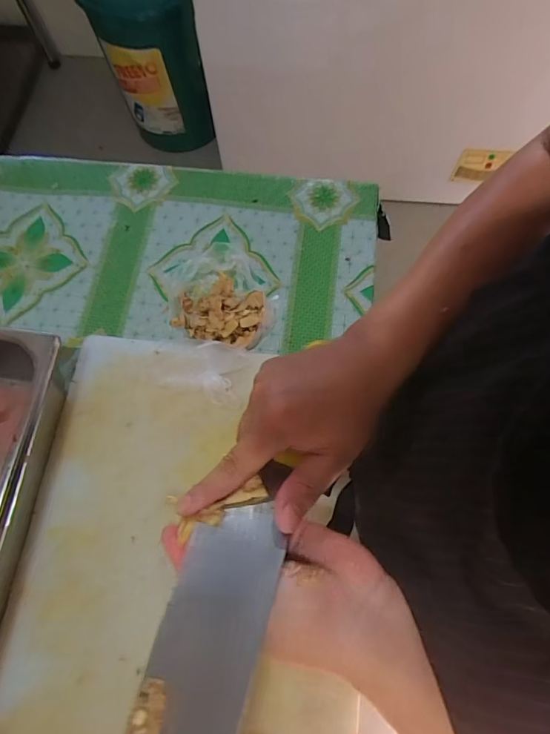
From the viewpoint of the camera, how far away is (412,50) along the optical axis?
3.880 ft

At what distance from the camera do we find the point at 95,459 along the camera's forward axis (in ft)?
1.730

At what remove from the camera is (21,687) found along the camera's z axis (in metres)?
0.446

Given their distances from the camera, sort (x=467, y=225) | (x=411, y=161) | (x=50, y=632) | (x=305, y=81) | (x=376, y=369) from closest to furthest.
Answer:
(x=376, y=369), (x=467, y=225), (x=50, y=632), (x=305, y=81), (x=411, y=161)

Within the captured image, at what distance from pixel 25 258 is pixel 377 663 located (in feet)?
2.259

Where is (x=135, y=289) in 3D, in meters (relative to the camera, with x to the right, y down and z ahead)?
(-0.205, -0.114, 0.616)

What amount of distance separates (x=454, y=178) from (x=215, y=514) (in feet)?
5.268

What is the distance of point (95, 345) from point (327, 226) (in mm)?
385

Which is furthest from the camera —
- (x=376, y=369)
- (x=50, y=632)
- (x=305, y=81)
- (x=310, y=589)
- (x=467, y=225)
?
(x=305, y=81)

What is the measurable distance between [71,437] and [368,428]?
1.364 feet

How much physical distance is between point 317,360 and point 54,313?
0.477 metres

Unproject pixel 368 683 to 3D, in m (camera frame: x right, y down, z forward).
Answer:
(0.048, 0.163, 0.216)

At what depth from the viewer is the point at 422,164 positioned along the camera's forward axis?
1.611m

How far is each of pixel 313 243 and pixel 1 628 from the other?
620 mm

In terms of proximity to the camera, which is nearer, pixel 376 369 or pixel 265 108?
pixel 376 369

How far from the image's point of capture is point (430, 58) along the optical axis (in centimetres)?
123.8

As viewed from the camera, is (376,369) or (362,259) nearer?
(376,369)

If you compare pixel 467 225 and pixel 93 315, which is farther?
pixel 93 315

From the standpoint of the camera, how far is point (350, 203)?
662 millimetres

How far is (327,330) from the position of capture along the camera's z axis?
1.947 feet

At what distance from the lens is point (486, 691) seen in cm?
19.4

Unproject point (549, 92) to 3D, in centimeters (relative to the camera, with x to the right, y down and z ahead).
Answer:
(96.2, -96.2, 147.2)

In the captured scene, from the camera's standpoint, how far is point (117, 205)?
2.178ft
